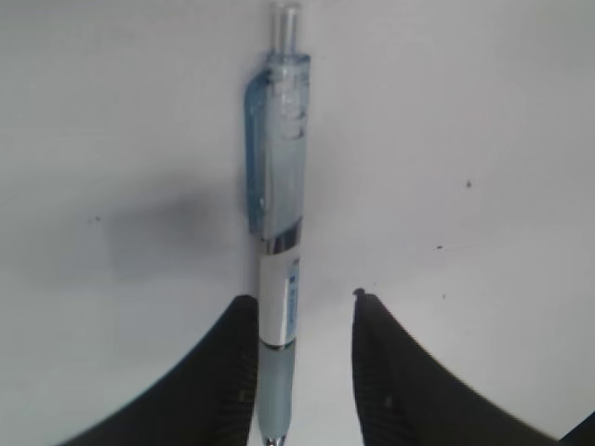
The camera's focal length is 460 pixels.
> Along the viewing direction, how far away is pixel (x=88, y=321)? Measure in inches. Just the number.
5.3
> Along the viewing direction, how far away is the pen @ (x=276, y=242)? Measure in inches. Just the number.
4.9
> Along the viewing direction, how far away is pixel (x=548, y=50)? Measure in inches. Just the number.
4.8
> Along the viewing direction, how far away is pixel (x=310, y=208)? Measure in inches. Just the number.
5.1
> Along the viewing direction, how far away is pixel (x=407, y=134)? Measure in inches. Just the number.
5.0
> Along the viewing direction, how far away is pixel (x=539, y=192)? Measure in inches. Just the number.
5.5
